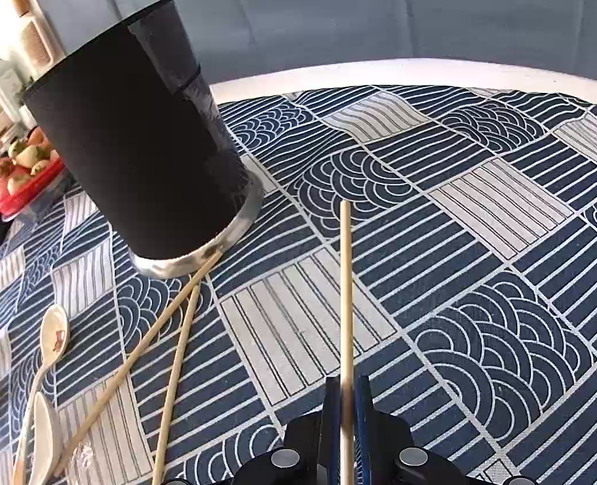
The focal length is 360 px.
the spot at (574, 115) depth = 24.5 cm
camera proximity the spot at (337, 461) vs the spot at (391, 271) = The spot at (337, 461)
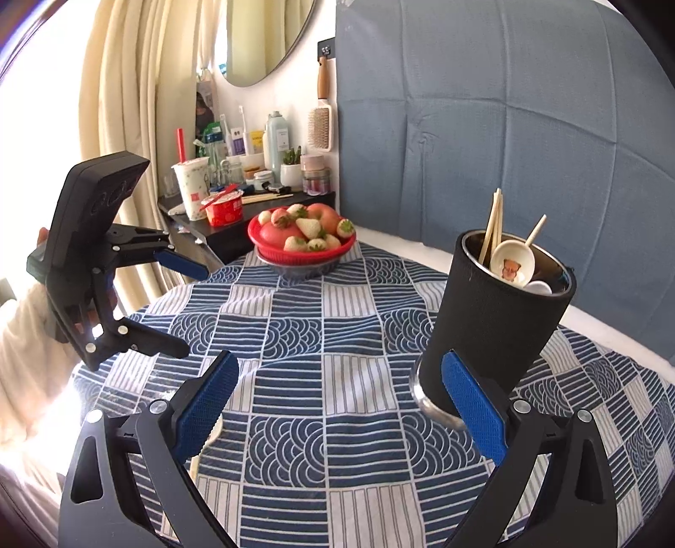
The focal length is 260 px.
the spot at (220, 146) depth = 76.9 cm
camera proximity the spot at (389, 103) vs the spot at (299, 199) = The spot at (389, 103)
